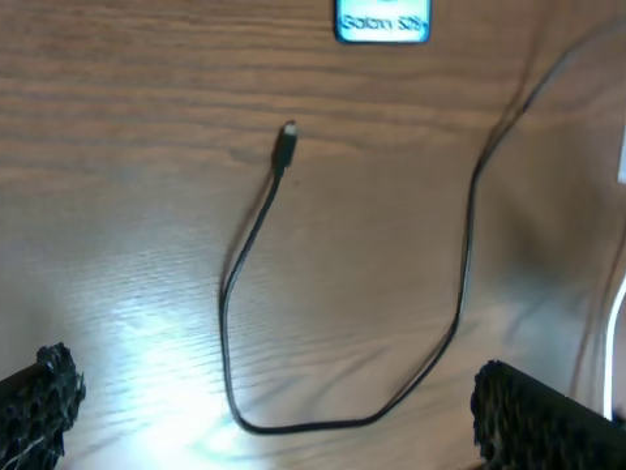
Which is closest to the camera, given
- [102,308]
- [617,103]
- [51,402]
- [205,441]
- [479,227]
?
[51,402]

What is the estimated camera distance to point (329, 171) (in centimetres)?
31.7

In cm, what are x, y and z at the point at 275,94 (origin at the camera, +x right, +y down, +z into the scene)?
(-2.6, -9.5, 28.5)

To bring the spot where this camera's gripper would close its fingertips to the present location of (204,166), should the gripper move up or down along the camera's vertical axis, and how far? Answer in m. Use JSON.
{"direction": "up", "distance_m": 0.079}

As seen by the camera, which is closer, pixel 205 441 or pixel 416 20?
pixel 416 20

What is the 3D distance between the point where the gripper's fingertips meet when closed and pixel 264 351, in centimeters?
24.7

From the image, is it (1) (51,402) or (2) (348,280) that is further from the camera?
(2) (348,280)

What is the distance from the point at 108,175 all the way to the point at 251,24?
131mm

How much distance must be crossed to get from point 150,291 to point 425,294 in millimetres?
239

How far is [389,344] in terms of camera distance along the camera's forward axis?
38.8 cm

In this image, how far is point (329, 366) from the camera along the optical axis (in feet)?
1.198

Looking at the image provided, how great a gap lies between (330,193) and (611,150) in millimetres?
316

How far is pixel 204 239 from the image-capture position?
0.946ft

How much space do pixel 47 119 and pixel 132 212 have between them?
7.1cm

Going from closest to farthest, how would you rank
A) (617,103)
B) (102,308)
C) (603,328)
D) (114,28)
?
(114,28), (102,308), (617,103), (603,328)

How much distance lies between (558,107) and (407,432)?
13.34 inches

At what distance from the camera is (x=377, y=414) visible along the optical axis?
1.330 ft

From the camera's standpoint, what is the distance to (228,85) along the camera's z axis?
27.0 cm

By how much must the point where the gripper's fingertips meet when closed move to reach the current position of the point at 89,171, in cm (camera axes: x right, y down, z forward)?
(-12.6, -7.2, 15.1)

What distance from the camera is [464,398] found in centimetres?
45.5

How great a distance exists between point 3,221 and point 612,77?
0.518m

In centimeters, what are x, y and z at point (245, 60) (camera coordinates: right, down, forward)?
(-4.4, -11.2, 27.0)

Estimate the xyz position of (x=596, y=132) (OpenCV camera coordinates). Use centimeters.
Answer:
(27.3, -9.9, 43.2)

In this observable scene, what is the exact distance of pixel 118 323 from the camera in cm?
27.6

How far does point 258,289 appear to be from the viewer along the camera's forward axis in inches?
12.47

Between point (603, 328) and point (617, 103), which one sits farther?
point (603, 328)

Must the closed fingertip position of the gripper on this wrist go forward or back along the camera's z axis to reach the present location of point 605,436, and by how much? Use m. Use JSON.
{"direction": "back", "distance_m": 0.028}
